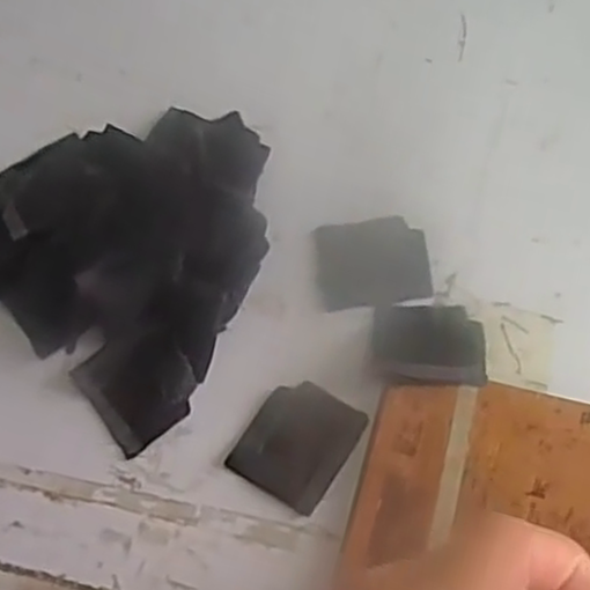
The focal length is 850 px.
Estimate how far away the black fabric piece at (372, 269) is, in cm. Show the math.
Endpoints: (315, 273), (428, 257)
Actual size ≈ 5.9 cm
Size in pixels = √((428 − 315)² + (273 − 257)²) = 114 px
Distance from the camera = focal length × actual size / size in pixels = 850 × 5.9 / 114 = 44.0 cm
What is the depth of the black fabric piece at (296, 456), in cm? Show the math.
Endpoints: (329, 392), (265, 492)
Actual size ≈ 5.6 cm
Size in pixels = √((329 − 265)² + (492 − 392)²) = 119 px
Distance from the camera = focal length × actual size / size in pixels = 850 × 5.6 / 119 = 40.0 cm
